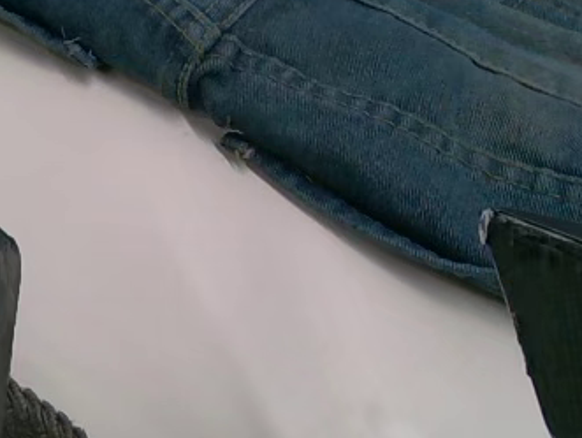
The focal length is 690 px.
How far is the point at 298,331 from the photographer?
0.588 ft

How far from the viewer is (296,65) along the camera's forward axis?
0.751ft

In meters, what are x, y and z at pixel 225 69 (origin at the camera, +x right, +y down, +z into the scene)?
(-0.022, -0.050, 0.223)

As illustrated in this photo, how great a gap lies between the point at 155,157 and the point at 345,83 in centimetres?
6.7

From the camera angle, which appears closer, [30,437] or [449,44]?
[30,437]

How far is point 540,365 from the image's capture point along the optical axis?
9.2 centimetres

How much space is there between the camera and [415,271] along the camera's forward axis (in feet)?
0.643

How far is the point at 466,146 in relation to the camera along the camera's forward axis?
21.8 cm

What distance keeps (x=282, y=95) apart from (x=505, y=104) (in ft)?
0.239

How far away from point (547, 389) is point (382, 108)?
14.4cm

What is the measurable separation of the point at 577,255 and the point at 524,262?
0.041ft

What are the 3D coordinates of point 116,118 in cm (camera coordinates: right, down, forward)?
(-5.8, -3.3, 21.9)

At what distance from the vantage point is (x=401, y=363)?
0.582 feet

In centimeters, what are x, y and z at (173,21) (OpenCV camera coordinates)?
(-4.1, -6.9, 23.2)

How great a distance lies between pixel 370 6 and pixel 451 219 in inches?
3.78

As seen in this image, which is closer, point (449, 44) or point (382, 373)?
point (382, 373)

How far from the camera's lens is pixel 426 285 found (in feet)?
0.635

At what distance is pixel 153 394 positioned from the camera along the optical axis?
0.530 feet

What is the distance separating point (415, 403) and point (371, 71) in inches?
4.44

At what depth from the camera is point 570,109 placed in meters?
0.232
